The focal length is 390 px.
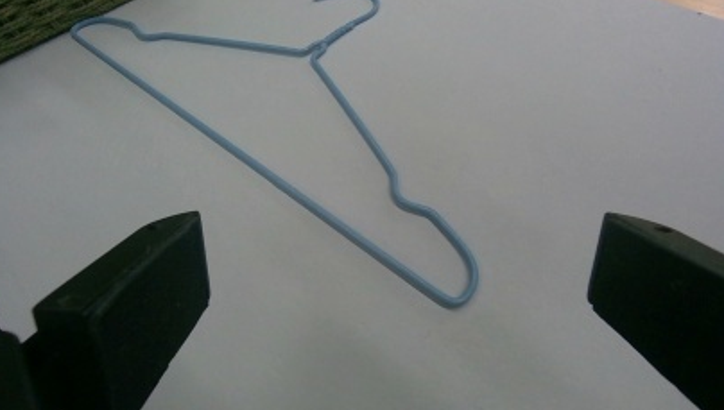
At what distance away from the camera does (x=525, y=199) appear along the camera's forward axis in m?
0.235

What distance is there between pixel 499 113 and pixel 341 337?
0.184m

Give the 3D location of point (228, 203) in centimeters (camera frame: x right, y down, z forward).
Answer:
(-8.3, -0.1, 24.1)

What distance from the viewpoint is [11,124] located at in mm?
281

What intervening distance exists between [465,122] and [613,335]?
15.4cm

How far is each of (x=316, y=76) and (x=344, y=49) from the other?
0.124 feet

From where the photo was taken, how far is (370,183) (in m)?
0.246

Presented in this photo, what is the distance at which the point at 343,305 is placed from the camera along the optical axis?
8.10 inches

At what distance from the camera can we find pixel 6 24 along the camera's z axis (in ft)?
1.007

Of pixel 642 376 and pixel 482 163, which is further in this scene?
pixel 482 163

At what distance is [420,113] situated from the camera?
0.275 meters

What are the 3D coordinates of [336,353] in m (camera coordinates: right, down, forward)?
(-0.013, 0.074, 0.193)

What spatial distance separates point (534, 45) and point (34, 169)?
1.233 ft

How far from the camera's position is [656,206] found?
0.749ft

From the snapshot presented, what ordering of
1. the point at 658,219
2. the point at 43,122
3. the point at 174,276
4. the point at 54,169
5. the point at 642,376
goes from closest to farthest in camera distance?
1. the point at 174,276
2. the point at 642,376
3. the point at 658,219
4. the point at 54,169
5. the point at 43,122

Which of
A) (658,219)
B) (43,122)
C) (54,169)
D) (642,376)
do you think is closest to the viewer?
(642,376)

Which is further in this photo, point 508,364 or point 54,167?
point 54,167

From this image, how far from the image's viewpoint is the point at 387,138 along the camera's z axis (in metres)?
0.264

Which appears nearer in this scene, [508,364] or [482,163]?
[508,364]

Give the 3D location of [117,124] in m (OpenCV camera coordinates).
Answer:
(-0.177, -0.058, 0.279)

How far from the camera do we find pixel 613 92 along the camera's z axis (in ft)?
0.915

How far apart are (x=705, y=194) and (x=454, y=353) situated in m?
0.182
